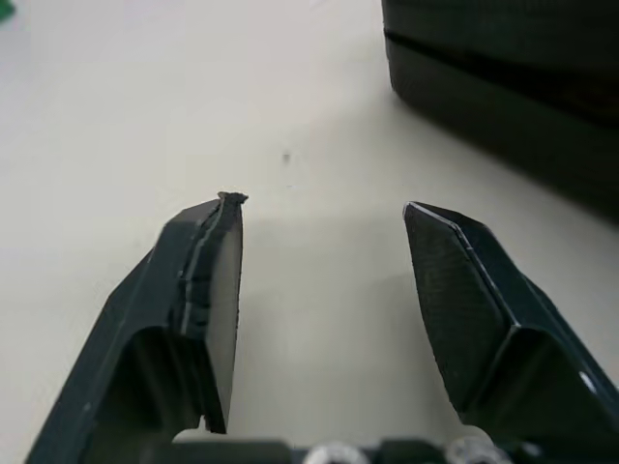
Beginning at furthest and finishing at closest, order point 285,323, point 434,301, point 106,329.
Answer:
point 285,323 → point 434,301 → point 106,329

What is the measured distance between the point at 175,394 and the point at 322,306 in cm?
5.5

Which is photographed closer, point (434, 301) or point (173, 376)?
point (173, 376)

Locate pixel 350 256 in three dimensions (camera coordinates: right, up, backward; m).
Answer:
(0.012, -0.008, -0.117)

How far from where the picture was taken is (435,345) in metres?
0.080

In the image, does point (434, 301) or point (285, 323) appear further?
point (285, 323)

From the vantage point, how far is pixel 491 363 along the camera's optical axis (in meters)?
0.060

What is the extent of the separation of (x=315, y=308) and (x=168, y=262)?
5.6 centimetres

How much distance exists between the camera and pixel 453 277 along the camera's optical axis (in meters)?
0.071

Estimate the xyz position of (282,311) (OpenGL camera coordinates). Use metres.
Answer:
(-0.008, -0.023, -0.111)

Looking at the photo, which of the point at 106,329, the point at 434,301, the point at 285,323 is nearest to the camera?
the point at 106,329

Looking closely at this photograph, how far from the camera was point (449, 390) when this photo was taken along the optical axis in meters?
0.072

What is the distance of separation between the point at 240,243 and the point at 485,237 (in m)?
0.056

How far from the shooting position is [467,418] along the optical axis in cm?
6.8

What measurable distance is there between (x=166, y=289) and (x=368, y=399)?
0.055m

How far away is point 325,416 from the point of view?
0.292 feet

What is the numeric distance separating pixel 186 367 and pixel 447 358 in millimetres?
49

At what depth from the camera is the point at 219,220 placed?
7.6 cm

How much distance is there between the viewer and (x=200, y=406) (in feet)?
0.211

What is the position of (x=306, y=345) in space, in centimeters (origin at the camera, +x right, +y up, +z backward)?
(-0.1, -3.1, -10.3)

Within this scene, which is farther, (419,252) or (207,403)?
(419,252)

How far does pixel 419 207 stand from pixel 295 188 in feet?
0.212

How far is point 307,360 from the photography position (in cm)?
10.0
